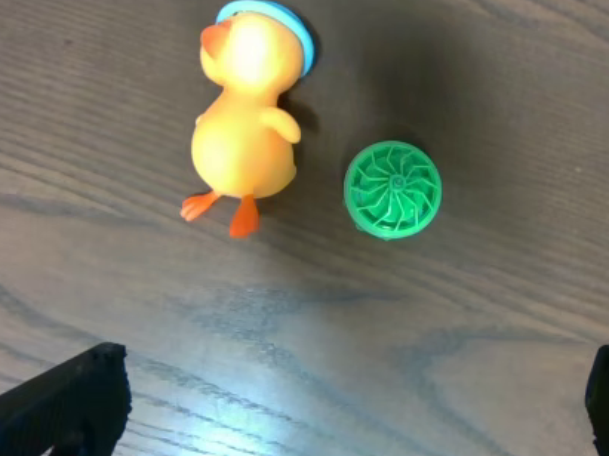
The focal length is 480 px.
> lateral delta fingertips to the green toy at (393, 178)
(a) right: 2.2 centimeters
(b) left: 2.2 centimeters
(a)
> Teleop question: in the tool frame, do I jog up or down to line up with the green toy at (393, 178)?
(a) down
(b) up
(a)
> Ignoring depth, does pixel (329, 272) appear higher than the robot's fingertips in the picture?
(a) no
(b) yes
(b)
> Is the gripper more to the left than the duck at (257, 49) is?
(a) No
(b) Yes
(a)
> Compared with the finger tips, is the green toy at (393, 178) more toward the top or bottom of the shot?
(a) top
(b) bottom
(a)
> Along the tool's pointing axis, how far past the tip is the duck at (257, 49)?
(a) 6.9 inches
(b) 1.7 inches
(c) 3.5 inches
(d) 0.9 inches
(a)
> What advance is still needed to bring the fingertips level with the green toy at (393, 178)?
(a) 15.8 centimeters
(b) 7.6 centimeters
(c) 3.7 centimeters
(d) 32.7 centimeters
(a)
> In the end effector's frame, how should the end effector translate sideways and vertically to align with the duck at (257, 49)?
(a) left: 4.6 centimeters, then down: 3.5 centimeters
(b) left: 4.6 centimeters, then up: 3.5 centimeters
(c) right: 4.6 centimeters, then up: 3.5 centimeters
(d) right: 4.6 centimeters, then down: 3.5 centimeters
(b)
